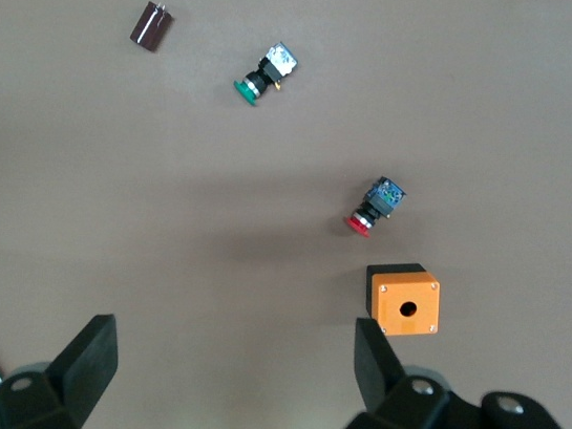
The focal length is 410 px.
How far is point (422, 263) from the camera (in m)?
0.565
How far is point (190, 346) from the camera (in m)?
0.588
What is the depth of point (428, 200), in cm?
55.0
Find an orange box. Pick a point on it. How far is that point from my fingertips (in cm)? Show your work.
Where the fingertips would meet: pixel (239, 326), depth ≈ 16.4 cm
Orange box: pixel (402, 292), depth ≈ 50.6 cm
Forward = object depth - fingertip depth = 50.6 - 16.4 = 34.2 cm
Right of the fingertips ≈ 18.1 cm
Down from the fingertips ≈ 8.2 cm
Straight-line distance = √(forward² + right² + down²) = √(34.2² + 18.1² + 8.2²) = 39.6 cm
